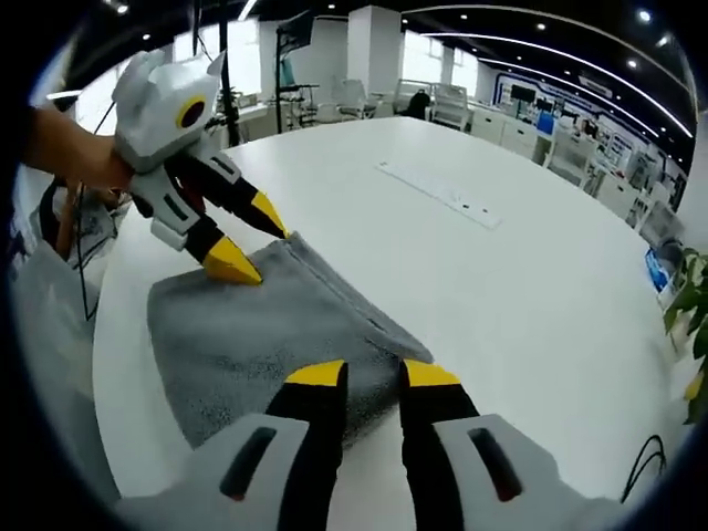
quick check: the surface at (x=386, y=346) or the surface at (x=486, y=94) closer to cam? -> the surface at (x=386, y=346)
Of the surface at (x=423, y=304) and the surface at (x=431, y=187), which is a longer way from the camera? -> the surface at (x=431, y=187)
Depth of the surface at (x=560, y=278) from the viewer? A rough figure will do. -> 23 centimetres
Pick the farther one: the surface at (x=285, y=144) or the surface at (x=379, y=248). -> the surface at (x=285, y=144)
Next, the distance between the surface at (x=379, y=248) and the surface at (x=386, y=346). A rough figure will do. -> 14 centimetres
